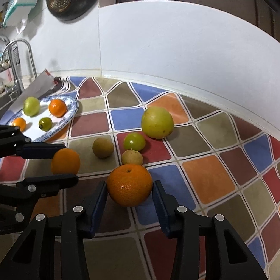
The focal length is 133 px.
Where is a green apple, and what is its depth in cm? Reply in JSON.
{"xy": [157, 122], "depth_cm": 17.7}
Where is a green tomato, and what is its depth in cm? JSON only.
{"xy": [134, 141], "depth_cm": 17.1}
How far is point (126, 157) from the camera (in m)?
0.15
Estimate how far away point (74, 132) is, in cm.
21.6
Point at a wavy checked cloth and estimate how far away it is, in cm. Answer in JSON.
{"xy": [209, 181], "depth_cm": 15.1}
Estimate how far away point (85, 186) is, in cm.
14.9
